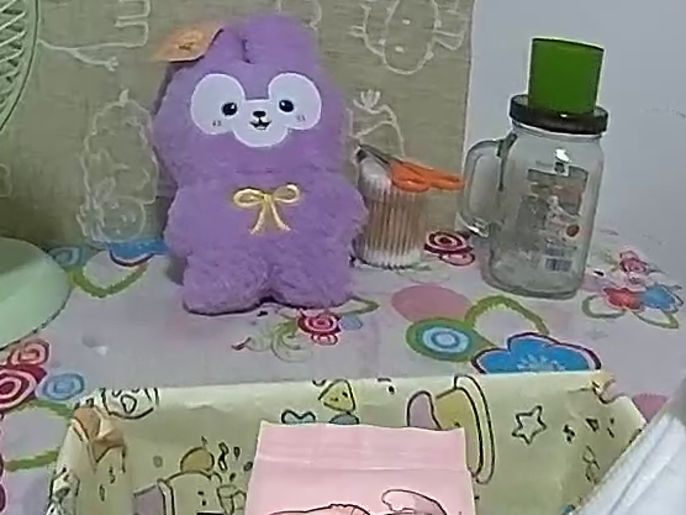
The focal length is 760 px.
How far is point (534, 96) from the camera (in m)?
0.499
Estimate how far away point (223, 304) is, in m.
0.501
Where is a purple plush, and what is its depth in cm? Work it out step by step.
Location: (251, 126)
Opposite edges: (172, 178), (344, 153)
Size in pixels = √((344 - 172)² + (178 - 153)²) = 174 px
Actual size ≈ 12.0 cm
Depth = focal length · actual size / size in pixels = 760 · 12.0 / 174 = 52.4 cm
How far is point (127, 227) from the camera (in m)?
0.610
